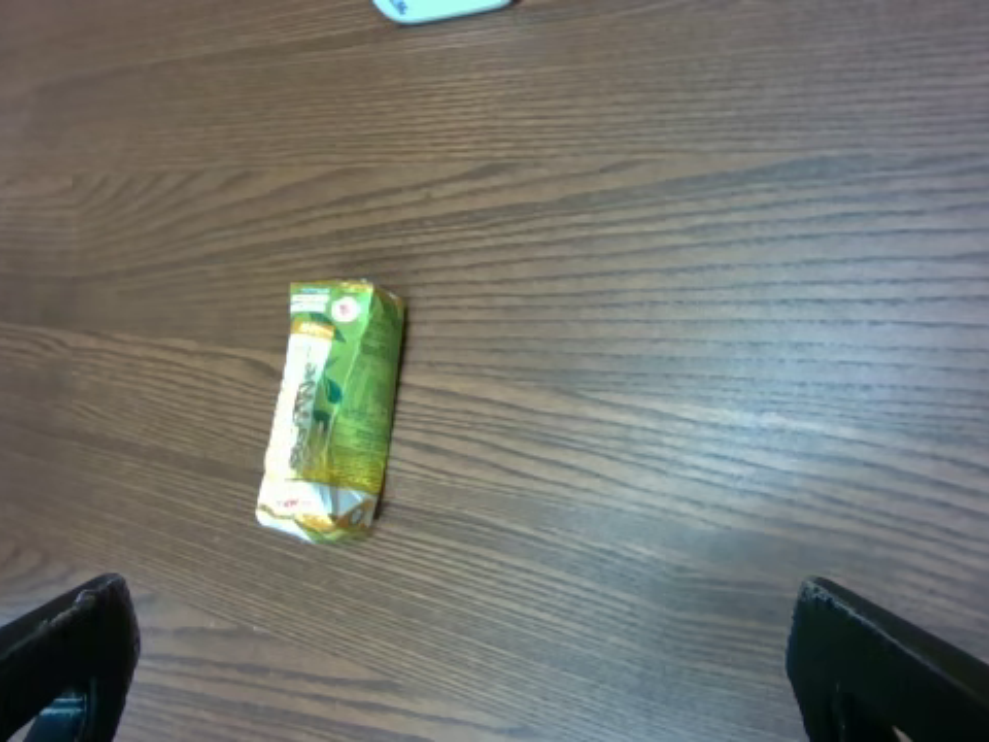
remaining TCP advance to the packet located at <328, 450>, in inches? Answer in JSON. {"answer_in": 8.7}
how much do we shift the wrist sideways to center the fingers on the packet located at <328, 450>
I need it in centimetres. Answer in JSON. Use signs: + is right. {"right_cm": -6.9}
